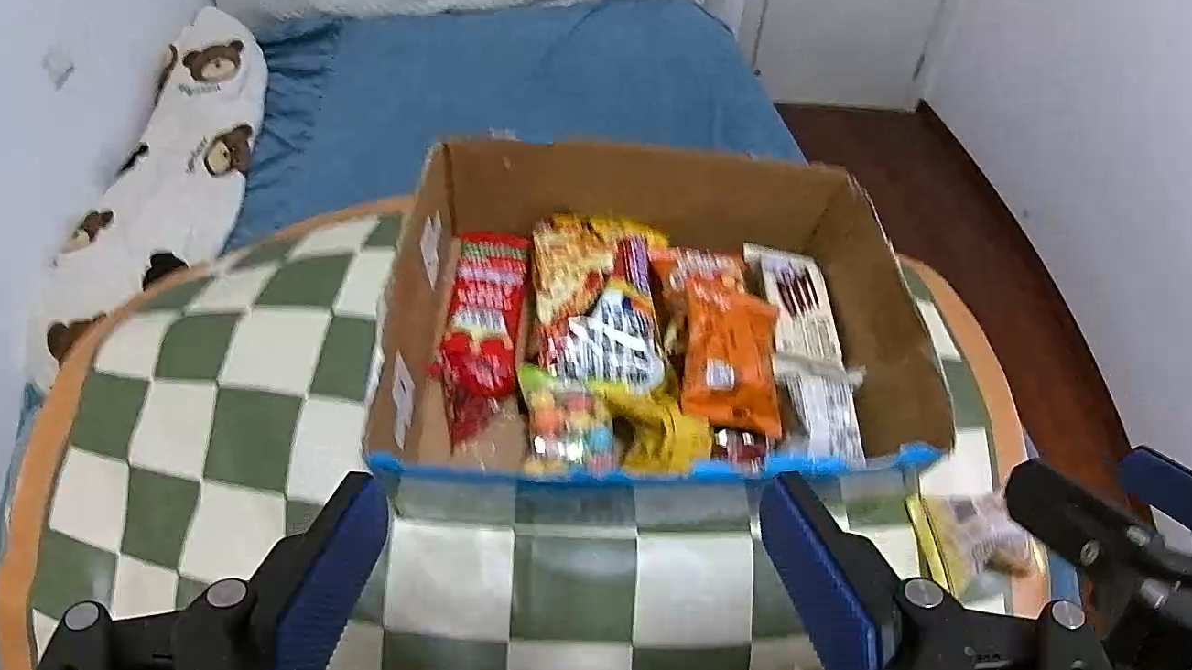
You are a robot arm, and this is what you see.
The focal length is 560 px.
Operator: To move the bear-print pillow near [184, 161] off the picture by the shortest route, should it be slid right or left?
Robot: left
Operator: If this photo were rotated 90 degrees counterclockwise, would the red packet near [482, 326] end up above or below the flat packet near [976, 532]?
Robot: below
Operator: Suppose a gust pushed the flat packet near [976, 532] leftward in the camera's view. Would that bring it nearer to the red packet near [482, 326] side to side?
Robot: yes
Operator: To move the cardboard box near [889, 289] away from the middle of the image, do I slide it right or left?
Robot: right
